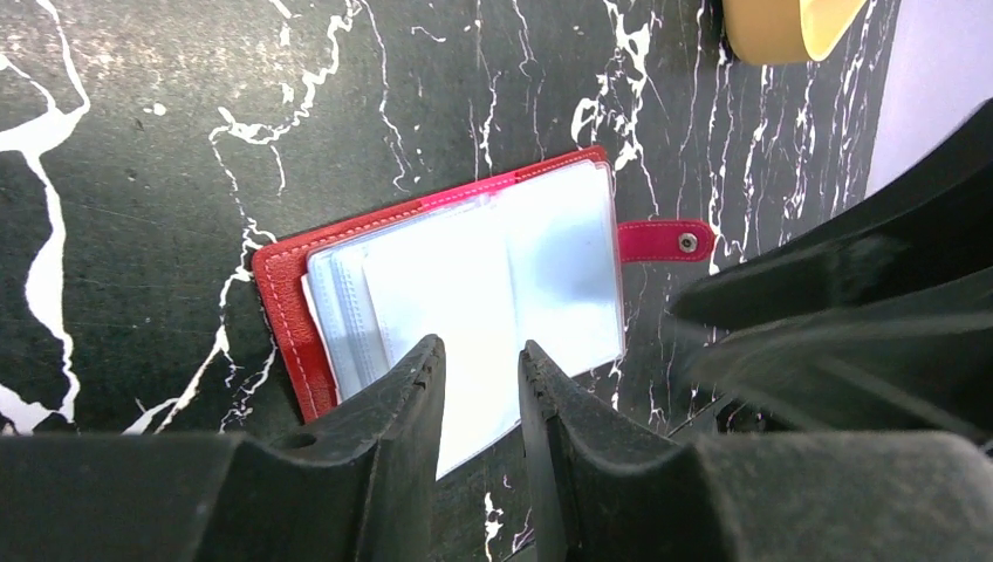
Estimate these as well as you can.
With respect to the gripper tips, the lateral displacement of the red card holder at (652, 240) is 83 millimeters to the right.
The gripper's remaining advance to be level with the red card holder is 94 millimeters.
